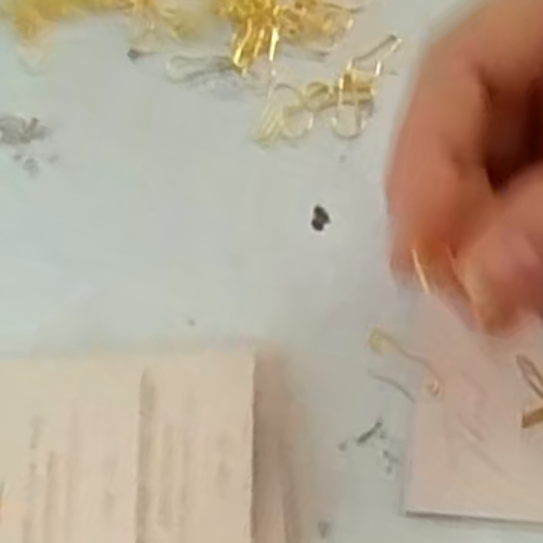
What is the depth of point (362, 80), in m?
0.30
